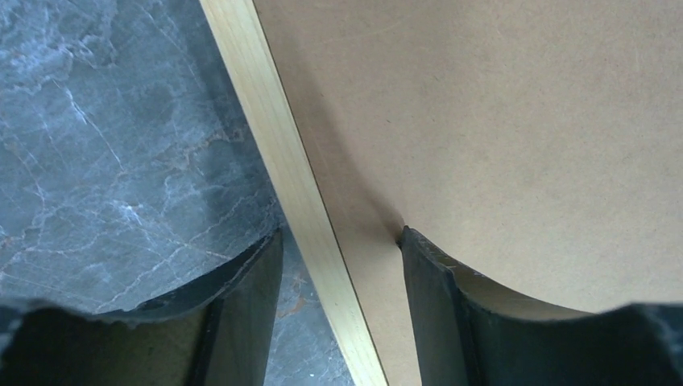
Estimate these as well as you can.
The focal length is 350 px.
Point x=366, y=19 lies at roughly 12.7 cm from the camera.
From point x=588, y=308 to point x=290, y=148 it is 18.7 cm.
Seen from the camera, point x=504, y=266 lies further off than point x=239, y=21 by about 5.6 cm.
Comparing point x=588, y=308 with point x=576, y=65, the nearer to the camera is point x=576, y=65.
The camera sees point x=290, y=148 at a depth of 13.5 cm.
